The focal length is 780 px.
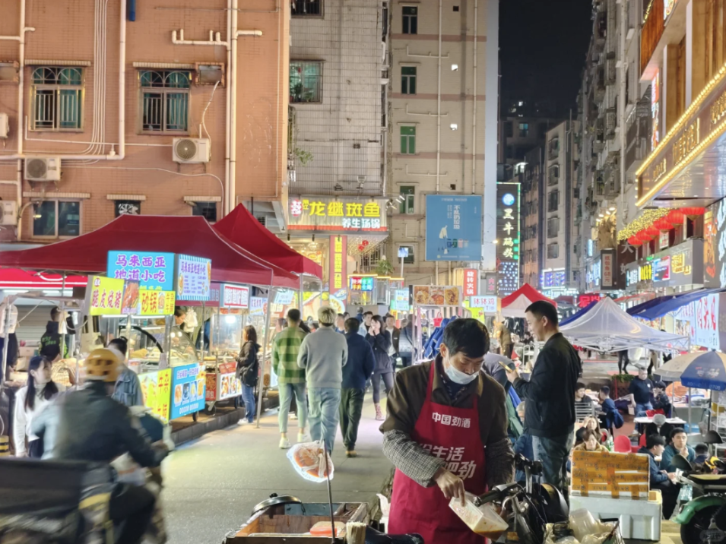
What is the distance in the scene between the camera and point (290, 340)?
36.7 feet

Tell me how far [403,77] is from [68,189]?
31.1 m

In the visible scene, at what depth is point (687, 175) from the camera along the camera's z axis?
12615mm

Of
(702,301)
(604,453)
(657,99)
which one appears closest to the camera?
(604,453)

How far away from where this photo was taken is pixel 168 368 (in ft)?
36.5

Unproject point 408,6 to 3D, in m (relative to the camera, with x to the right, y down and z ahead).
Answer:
(2.75, -15.99, 46.78)

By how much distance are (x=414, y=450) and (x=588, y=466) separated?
4.09 m

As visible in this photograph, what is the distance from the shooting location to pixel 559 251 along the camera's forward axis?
253 ft

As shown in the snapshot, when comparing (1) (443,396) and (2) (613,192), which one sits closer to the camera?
(1) (443,396)

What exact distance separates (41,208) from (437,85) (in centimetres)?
3116

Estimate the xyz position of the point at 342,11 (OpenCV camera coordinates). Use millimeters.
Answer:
(-737, -9344, 27891)

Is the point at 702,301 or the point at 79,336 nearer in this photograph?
the point at 79,336

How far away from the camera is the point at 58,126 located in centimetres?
1908

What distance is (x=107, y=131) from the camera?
62.8 ft

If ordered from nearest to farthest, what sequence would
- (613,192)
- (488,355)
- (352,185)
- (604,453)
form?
(604,453) < (488,355) < (352,185) < (613,192)

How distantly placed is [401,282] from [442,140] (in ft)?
31.2

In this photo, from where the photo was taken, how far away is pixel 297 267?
13.7 metres

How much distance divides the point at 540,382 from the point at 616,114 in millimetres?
35561

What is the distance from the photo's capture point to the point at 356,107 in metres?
27.1

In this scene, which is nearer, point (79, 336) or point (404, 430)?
point (404, 430)

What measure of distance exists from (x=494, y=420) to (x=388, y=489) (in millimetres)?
3154

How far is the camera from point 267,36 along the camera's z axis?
64.5 ft

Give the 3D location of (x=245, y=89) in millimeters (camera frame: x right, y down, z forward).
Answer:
(-2975, -4646, 19751)
